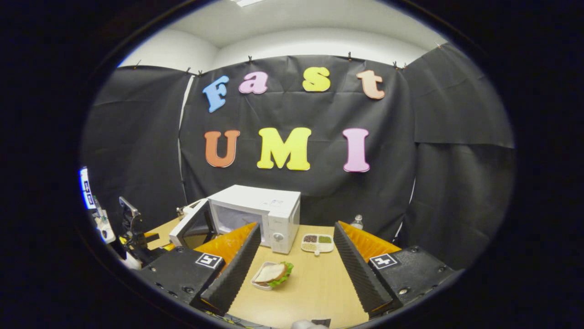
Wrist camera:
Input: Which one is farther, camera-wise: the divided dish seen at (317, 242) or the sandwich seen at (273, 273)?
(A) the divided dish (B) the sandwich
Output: A
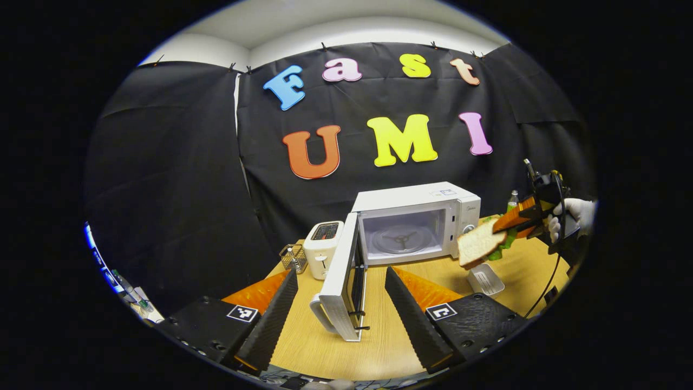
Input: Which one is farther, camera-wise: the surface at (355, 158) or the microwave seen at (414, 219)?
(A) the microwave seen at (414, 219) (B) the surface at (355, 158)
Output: B
